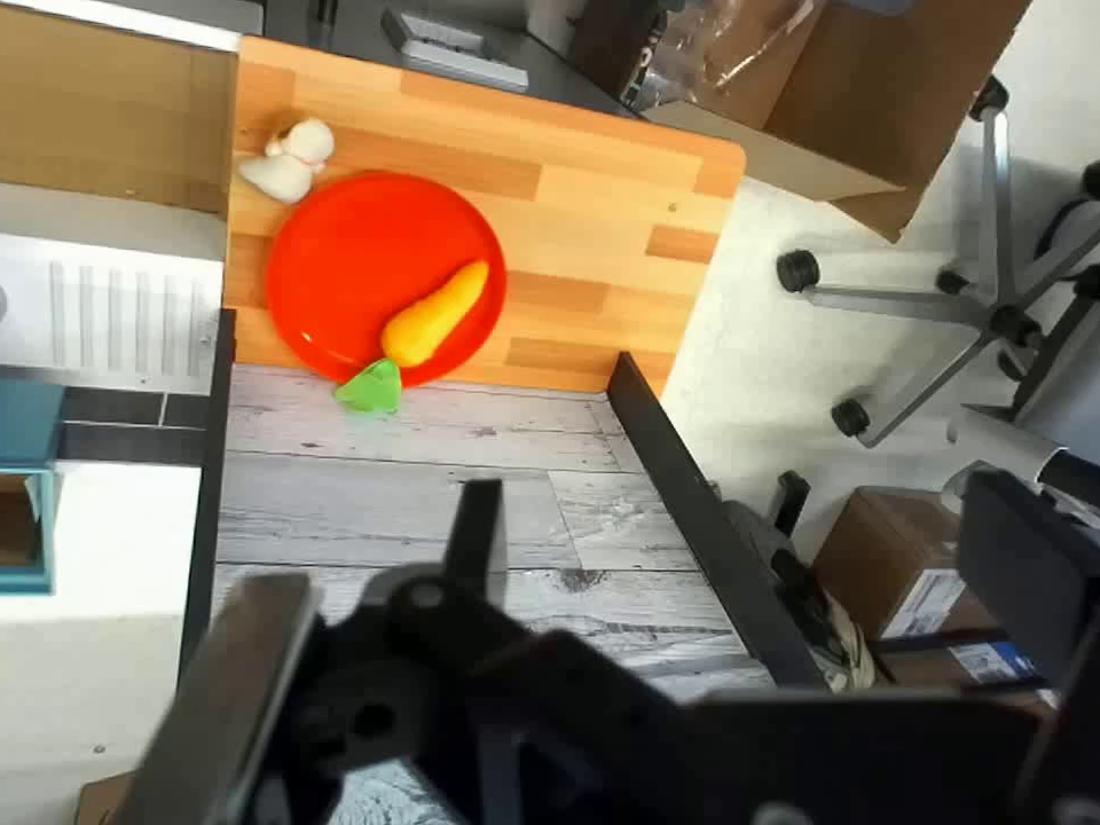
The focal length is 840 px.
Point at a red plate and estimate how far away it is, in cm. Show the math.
Location: (382, 233)
Edge pixels: (266, 273), (505, 285)
Size in the image = sqrt((505 - 266)^2 + (285 - 273)^2) = 239 px
Physical size: about 18.0 cm
Depth = focal length * physical size / size in the image = 840 * 18.0 / 239 = 63.3 cm
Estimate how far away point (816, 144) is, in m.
1.035
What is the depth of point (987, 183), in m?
1.259
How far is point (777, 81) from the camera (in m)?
1.057
